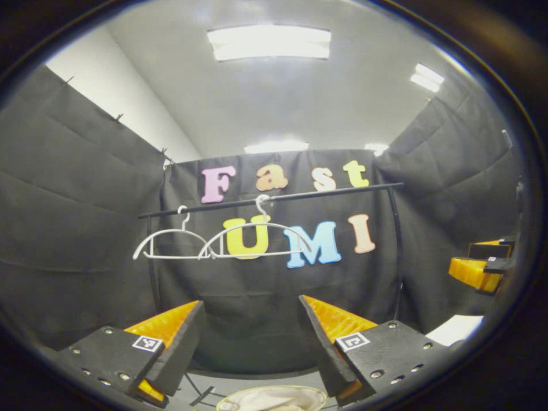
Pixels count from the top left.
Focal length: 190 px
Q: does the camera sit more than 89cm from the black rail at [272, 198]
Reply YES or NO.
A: NO
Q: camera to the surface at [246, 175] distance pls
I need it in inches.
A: The depth is 55.0in.
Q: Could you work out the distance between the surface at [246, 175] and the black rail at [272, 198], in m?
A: Close to 0.874m.
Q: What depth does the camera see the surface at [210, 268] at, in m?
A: The depth is 1.063m.
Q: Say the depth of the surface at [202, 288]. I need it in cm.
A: It's about 99.5cm away.
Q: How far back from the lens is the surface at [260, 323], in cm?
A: Depth: 94.2cm.
